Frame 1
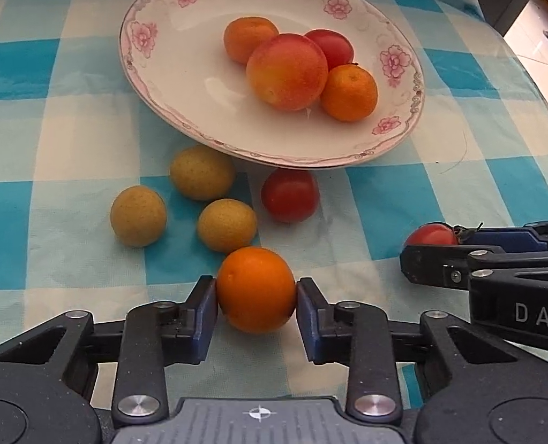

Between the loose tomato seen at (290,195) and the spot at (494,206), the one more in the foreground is the loose tomato seen at (290,195).
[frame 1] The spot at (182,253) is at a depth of 7.1 inches.
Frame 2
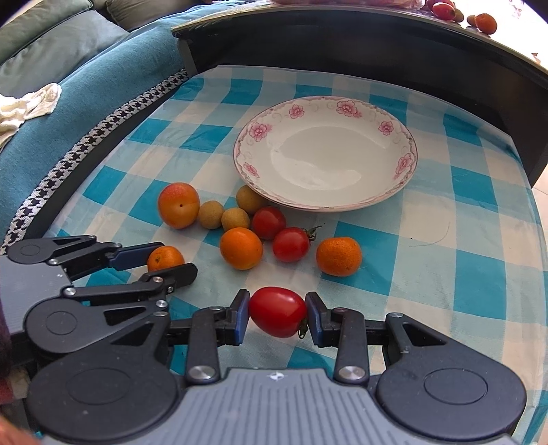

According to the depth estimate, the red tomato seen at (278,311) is 4.9 inches from the camera.
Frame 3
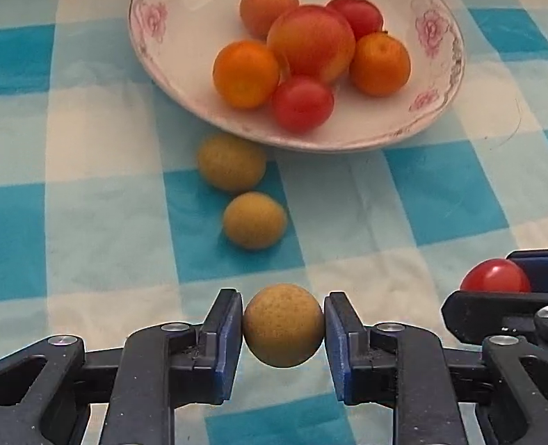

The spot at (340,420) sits 7.8 inches from the camera.
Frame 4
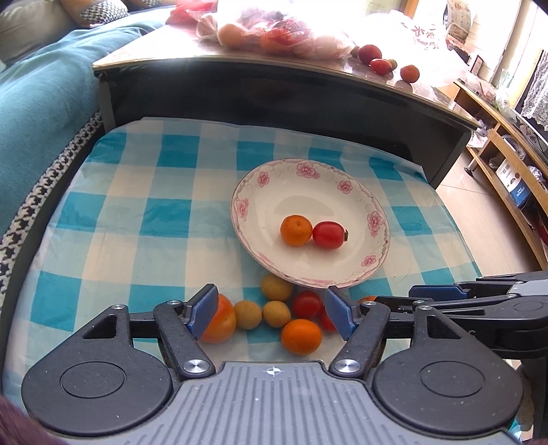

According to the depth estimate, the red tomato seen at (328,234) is 10.6 inches from the camera.
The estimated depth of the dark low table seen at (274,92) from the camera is 12.3 inches.
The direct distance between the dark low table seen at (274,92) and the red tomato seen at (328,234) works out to 8.1 inches.
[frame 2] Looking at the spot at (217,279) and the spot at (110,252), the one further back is the spot at (217,279).
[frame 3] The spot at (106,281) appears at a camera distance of 8.3 inches.
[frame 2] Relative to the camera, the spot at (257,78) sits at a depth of 13.7 inches.
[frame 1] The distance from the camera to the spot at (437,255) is 6.3 inches.
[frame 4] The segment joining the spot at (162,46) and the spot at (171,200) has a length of 9.3 inches.
